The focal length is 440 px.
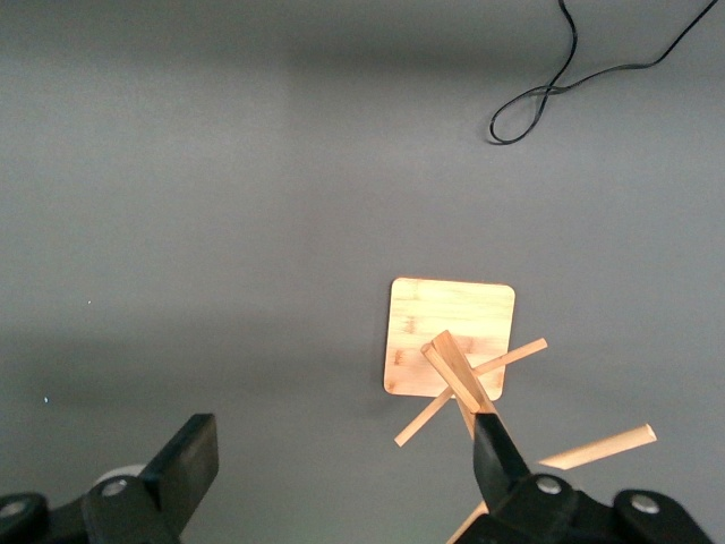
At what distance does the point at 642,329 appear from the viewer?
58.4 centimetres

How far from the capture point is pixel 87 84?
53.8cm

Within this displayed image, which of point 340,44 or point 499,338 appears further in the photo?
point 499,338

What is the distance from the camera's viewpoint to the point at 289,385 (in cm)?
60.3

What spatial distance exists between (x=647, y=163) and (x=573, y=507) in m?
0.577

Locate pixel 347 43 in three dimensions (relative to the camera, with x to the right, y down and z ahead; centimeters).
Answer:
(-2.2, -27.8, 52.7)

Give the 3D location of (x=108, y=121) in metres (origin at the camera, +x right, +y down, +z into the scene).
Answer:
(-0.323, -0.191, 0.545)

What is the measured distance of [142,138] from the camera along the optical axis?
0.548m

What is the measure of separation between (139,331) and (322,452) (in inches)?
11.92

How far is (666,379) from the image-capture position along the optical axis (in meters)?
0.595

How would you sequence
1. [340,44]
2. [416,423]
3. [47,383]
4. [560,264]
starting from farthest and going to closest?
[47,383]
[560,264]
[340,44]
[416,423]

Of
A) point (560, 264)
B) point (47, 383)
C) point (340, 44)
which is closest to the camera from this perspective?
point (340, 44)

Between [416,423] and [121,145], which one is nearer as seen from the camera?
[416,423]

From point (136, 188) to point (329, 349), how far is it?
325 mm

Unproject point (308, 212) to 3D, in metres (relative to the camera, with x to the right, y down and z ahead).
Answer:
(-0.073, -0.078, 0.562)

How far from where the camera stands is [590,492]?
2.052 ft

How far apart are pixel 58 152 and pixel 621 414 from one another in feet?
2.712

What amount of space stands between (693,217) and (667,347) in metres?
0.176

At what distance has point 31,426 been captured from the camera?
2.026 ft

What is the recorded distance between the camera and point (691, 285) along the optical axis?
22.54 inches

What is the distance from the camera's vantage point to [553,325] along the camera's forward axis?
22.99 inches

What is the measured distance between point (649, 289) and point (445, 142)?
333 mm
